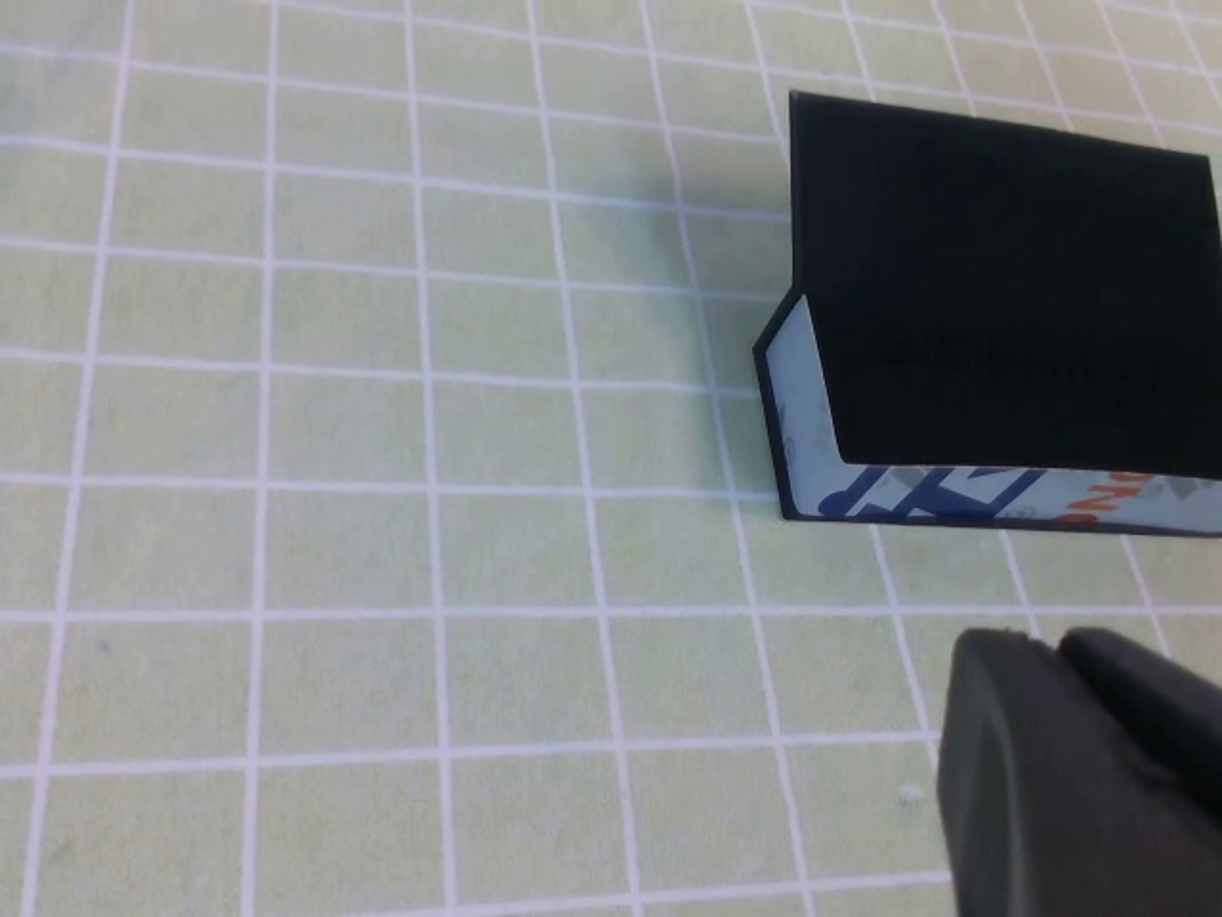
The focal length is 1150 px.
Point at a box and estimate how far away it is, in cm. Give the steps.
Position in the image: (990, 348)
Edges: (984, 524), (1000, 123)
Span in the image = sqrt((1000 - 984)^2 + (524 - 123)^2) = 401 px
Actual span: about 13.6 cm
Distance = focal length * actual span / span in the image = 1150 * 13.6 / 401 = 39.0 cm
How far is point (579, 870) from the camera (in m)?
0.302
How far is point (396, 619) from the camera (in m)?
0.323
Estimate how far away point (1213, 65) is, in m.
0.566
